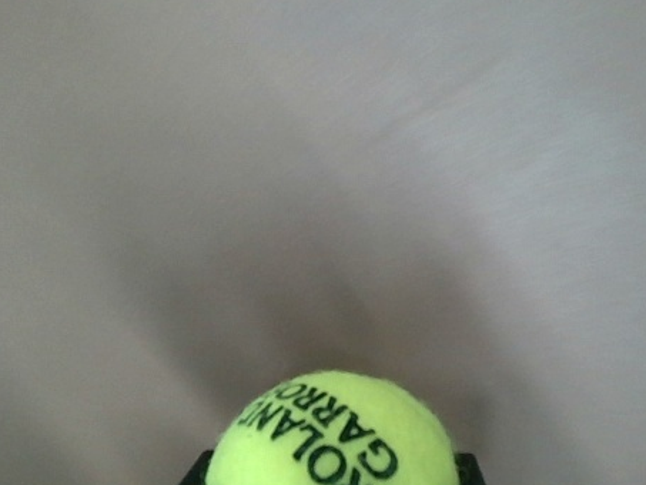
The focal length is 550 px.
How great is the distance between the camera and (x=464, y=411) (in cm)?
18.0

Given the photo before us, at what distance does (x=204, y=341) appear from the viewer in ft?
0.641

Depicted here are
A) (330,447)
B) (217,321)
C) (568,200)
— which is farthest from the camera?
(217,321)

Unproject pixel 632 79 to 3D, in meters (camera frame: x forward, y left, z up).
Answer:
(0.165, -0.096, 0.051)

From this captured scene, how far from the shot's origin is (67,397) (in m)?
0.206

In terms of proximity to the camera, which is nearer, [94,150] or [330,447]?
[330,447]

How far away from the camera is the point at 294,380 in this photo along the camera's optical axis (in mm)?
152

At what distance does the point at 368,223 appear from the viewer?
0.183 meters

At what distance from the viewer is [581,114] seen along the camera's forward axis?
16.9cm

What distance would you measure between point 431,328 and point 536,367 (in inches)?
1.47

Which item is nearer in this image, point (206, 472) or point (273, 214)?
point (206, 472)

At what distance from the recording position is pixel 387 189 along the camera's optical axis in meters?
0.181

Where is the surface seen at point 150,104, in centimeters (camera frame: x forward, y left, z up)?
(19.4, 5.7, 4.6)

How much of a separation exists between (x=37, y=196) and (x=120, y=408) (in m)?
0.080

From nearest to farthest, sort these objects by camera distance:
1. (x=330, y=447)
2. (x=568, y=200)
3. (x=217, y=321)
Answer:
1. (x=330, y=447)
2. (x=568, y=200)
3. (x=217, y=321)

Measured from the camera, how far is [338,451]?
12.4cm

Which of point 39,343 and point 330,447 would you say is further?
point 39,343

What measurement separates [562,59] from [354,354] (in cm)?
11.6

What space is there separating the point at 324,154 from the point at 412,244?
41 millimetres

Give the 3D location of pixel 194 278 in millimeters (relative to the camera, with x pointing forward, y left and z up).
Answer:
(195, 44, -13)

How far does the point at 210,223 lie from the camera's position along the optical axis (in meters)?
0.192

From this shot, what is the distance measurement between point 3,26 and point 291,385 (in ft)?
0.517

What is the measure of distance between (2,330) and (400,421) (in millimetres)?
154
